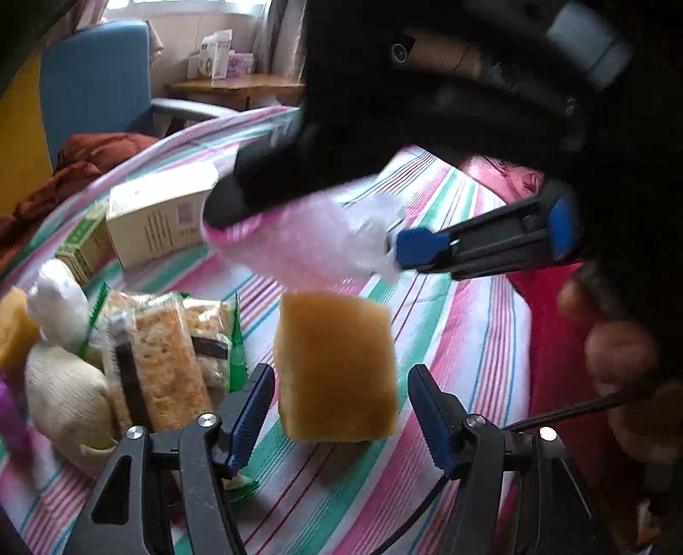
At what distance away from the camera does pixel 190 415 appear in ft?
0.312

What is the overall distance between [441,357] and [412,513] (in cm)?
10.9

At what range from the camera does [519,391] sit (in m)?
0.166

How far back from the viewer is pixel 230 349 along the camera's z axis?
0.441 ft

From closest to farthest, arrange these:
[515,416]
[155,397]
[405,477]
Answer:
[155,397]
[405,477]
[515,416]

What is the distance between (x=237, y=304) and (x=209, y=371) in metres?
0.051

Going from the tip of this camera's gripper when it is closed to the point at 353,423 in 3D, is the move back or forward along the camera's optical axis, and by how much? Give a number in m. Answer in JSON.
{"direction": "back", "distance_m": 0.032}

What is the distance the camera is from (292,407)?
0.096 m

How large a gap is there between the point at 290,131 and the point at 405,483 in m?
0.162

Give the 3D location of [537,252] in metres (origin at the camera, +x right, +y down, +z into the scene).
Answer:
(0.074, -0.017, 0.077)

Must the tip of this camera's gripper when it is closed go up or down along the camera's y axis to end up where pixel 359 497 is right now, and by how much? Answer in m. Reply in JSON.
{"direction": "down", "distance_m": 0.069}

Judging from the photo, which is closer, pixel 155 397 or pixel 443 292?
pixel 155 397

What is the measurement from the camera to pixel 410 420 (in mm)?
142

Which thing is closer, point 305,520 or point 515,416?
point 305,520

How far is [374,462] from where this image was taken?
0.401 feet

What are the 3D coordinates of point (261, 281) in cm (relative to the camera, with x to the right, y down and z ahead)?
(-5.7, -1.2, 18.5)

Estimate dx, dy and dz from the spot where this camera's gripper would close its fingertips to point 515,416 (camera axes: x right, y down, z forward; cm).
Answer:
(13.3, 5.4, 2.1)

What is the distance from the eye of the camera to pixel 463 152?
0.042 m

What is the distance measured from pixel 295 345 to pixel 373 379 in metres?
0.036

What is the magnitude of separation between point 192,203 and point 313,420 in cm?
17.2

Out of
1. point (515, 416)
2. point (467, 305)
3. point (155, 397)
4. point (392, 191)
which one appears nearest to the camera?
point (155, 397)

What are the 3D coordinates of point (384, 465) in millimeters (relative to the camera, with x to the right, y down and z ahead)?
(25, 91, 122)

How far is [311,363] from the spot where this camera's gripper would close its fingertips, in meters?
0.032

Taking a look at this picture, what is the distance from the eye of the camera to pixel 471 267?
0.334 ft

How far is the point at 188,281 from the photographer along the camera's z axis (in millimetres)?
170

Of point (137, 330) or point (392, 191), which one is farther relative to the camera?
point (392, 191)

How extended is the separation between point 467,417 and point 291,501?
0.310 feet
